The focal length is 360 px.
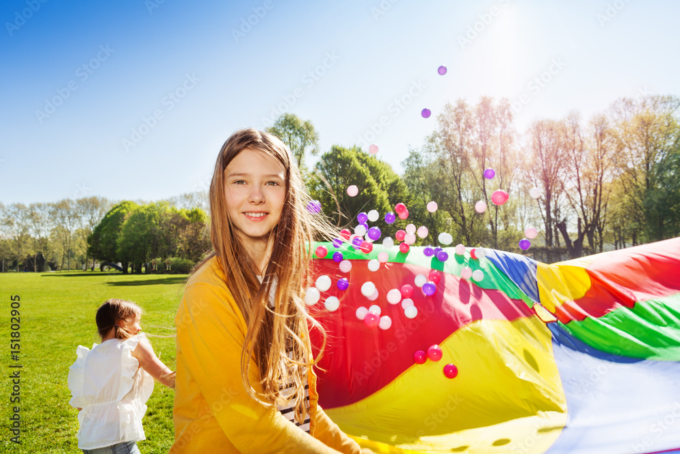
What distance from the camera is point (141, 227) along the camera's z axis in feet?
113

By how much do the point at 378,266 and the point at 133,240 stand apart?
36.0m

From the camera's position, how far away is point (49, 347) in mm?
7074

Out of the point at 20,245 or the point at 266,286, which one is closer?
the point at 266,286

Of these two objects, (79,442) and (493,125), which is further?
(493,125)

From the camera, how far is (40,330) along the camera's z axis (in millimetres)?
8422

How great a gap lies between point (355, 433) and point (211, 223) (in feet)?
9.01

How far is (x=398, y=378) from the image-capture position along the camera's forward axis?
11.8 ft

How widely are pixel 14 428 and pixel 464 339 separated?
190 inches

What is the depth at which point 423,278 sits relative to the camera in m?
4.02

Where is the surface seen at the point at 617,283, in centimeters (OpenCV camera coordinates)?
(371, 75, 476)

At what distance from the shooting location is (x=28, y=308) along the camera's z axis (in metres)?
11.4

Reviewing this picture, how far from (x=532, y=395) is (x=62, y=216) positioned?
150 ft

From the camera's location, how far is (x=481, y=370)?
344 centimetres

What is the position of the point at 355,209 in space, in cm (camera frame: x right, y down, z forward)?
(91, -97, 2022)

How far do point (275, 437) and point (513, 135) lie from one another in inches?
832

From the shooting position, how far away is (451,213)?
21.1 metres

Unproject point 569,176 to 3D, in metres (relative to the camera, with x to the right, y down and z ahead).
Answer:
(12.47, -2.73, 19.34)

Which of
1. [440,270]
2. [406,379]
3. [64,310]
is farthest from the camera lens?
[64,310]

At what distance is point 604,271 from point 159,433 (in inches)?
228

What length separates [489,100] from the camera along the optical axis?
743 inches

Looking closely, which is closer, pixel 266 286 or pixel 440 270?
pixel 266 286

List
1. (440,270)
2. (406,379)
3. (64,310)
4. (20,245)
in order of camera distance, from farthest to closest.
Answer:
(20,245) → (64,310) → (440,270) → (406,379)
